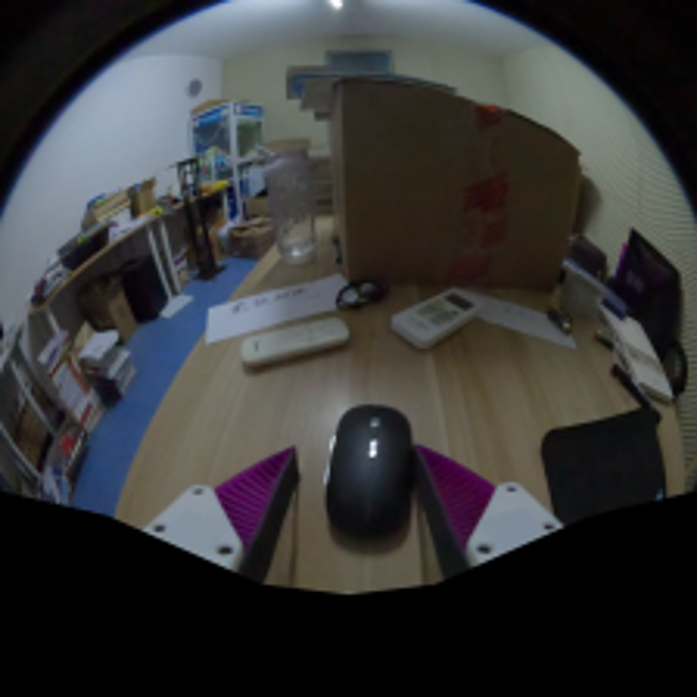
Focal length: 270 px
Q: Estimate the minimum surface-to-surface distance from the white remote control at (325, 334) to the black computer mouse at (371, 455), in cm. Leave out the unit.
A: 11.8
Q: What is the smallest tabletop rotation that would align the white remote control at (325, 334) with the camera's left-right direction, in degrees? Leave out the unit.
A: 19
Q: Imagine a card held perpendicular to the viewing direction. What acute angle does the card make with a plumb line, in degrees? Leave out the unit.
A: 41
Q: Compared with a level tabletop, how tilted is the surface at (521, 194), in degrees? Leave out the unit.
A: 89
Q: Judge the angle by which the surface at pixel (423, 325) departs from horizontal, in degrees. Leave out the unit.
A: 1
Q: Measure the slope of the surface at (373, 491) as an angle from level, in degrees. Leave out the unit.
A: 18
